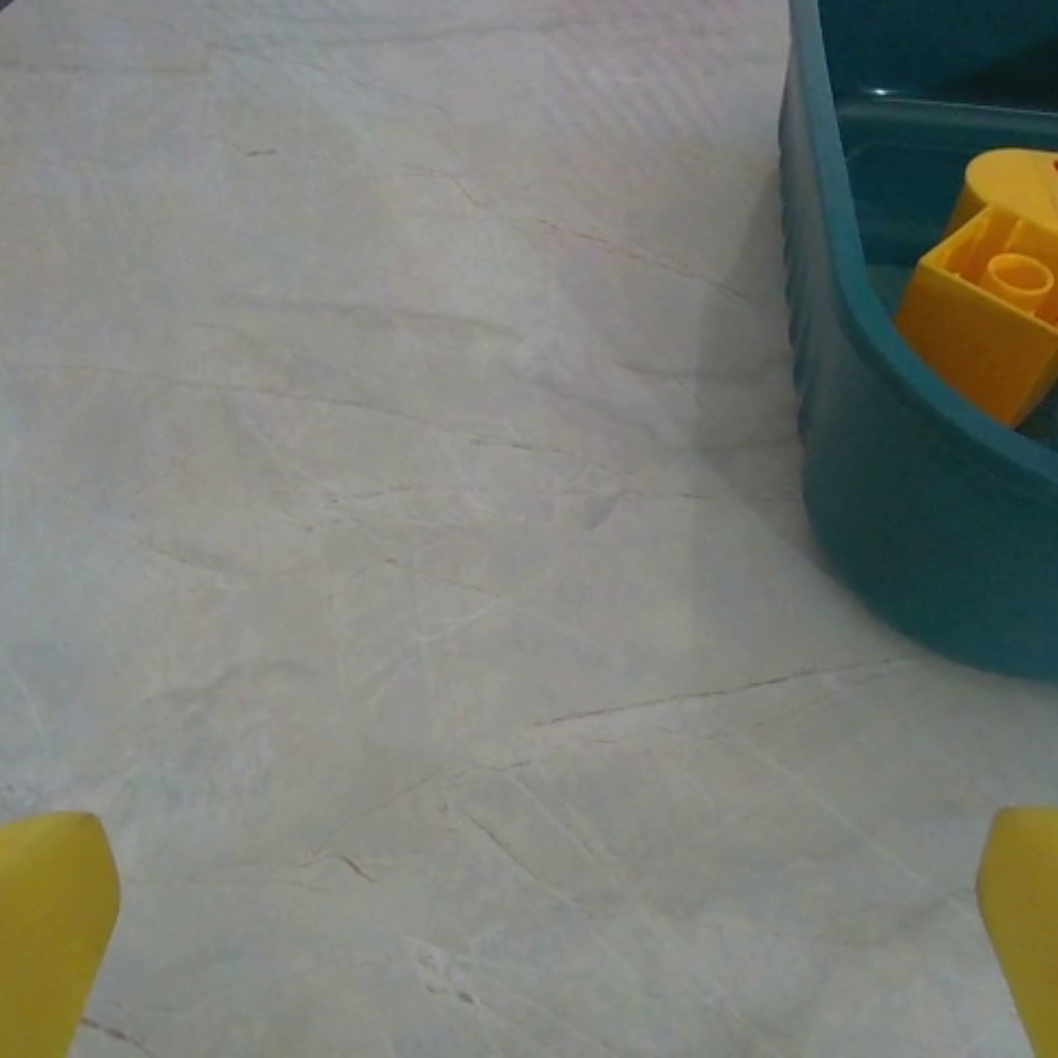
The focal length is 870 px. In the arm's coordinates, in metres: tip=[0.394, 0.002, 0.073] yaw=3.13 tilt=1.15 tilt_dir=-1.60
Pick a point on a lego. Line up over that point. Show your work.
Lego: pixel (1003, 298)
Spot straight below the gripper: (527, 980)
Offset right in the image: about 0.096 m
Offset up in the image: about 0.117 m
Image right, in the arm's axes = (cos(yaw), sin(yaw)) = (cos(3.13), sin(3.13)) = (-1.000, 0.012)
Image up, in the arm's axes = (-sin(yaw), cos(yaw)) = (-0.012, -1.000)
Move = offset right * image right + offset up * image up = 0.096 * (-1.000, 0.012) + 0.117 * (-0.012, -1.000) = (-0.097, -0.116) m
Goal = tip + move = (0.394, 0.002) + (-0.097, -0.116) = (0.297, -0.114) m
Length of the move = sqrt((-0.097)^2 + (-0.116)^2) = 0.151 m
Lined up to begin with (within 0.02 m)? 0.151 >= 0.02, so no
